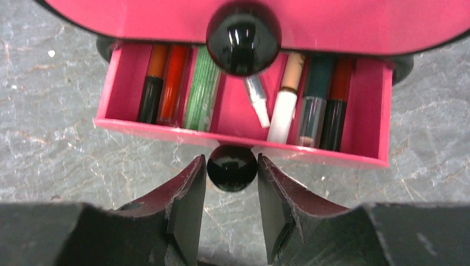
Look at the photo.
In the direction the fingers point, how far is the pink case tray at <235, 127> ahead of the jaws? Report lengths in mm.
35 mm
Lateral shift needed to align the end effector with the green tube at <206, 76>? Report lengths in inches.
left by 0.7 in
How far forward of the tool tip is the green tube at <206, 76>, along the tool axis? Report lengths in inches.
2.0 in
